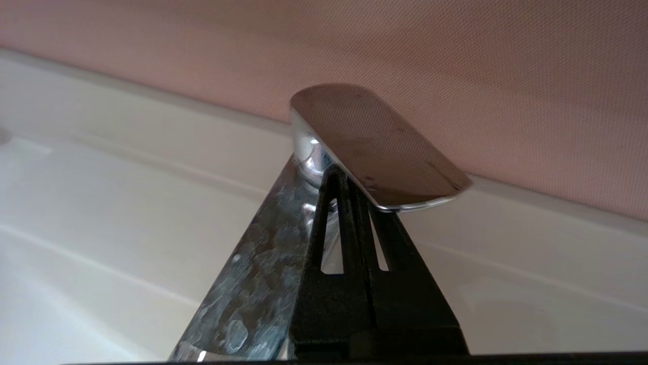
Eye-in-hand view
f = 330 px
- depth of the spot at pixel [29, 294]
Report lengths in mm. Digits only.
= 310
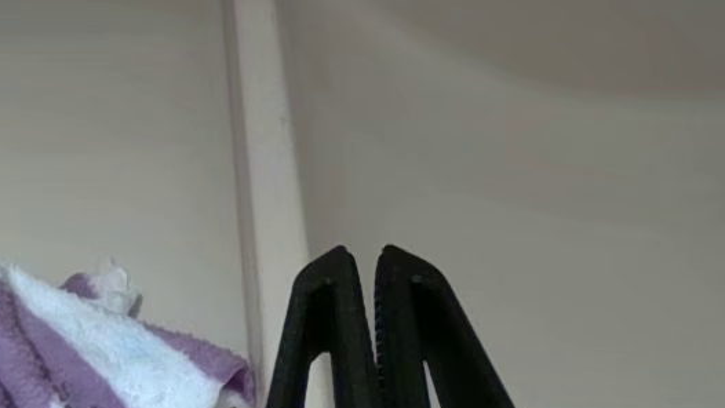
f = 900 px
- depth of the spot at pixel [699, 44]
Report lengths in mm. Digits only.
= 469
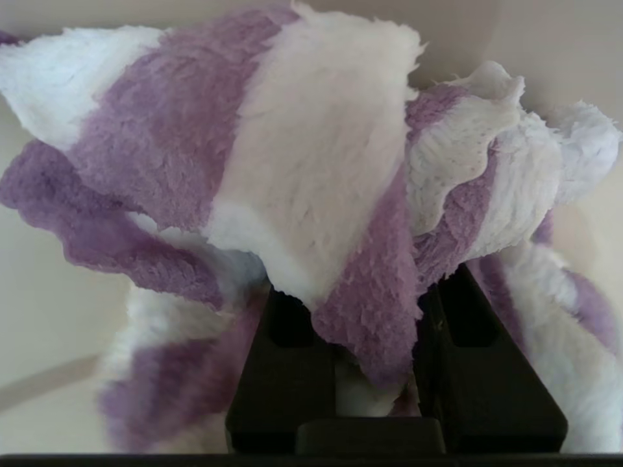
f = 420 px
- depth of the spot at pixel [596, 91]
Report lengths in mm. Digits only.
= 155
